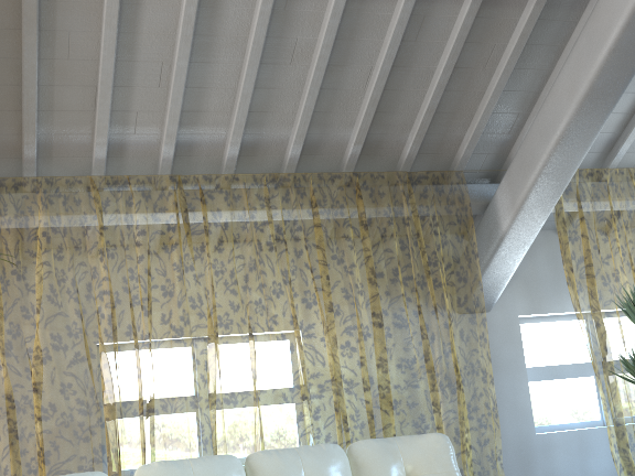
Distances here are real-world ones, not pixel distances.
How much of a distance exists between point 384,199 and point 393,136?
5.64m

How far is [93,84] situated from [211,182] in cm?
651

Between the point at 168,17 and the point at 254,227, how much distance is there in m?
5.86

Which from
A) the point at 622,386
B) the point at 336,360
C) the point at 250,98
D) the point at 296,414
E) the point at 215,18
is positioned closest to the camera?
the point at 215,18

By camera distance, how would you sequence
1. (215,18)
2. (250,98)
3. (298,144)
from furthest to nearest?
(298,144)
(250,98)
(215,18)

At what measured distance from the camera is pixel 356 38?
592 centimetres

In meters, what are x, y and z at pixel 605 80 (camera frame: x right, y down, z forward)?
(1.73, -0.94, 5.86)

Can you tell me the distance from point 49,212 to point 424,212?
15.1ft

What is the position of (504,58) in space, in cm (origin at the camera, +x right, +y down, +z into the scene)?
(121, -116, 630)

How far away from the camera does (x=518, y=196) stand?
668 centimetres

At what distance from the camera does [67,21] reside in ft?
17.6

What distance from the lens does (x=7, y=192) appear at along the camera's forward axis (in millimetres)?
12159

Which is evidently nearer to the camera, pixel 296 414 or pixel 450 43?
pixel 450 43

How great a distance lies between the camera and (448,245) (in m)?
12.7

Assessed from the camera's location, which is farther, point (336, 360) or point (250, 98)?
point (336, 360)

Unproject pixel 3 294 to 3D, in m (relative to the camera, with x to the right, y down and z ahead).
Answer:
(-3.87, 0.70, 12.06)

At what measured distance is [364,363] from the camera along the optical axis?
51.2 feet

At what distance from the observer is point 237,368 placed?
1161cm

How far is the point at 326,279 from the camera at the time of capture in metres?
16.6

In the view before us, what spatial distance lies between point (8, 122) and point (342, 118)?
6.94ft

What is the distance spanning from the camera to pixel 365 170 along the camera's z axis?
6.94m

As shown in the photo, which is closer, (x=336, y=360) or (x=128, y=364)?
(x=128, y=364)

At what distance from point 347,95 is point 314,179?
611cm
